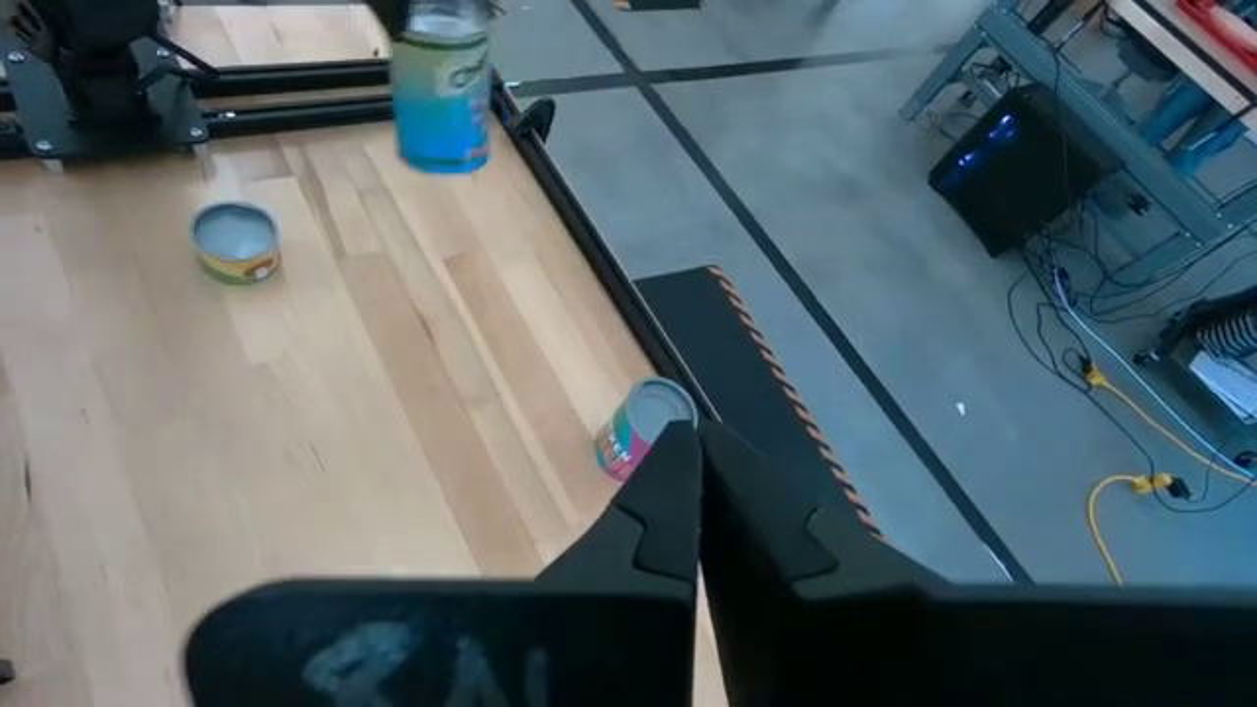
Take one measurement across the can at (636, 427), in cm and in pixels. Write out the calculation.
Physical span ≈ 9.8 cm
Opposite edges: (598, 456), (684, 391)
Apparent span = sqrt((684 - 598)^2 + (456 - 391)^2) = 108 px
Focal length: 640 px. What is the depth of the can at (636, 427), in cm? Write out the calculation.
Distance from the camera = focal length * physical span / apparent span = 640 * 9.8 / 108 = 58.1 cm
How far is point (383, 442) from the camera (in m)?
0.515
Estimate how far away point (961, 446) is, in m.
2.021
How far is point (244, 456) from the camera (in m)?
0.474
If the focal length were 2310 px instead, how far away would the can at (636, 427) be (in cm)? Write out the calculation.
Distance from the camera = focal length * physical span / apparent span = 2310 * 9.8 / 108 = 209.6 cm
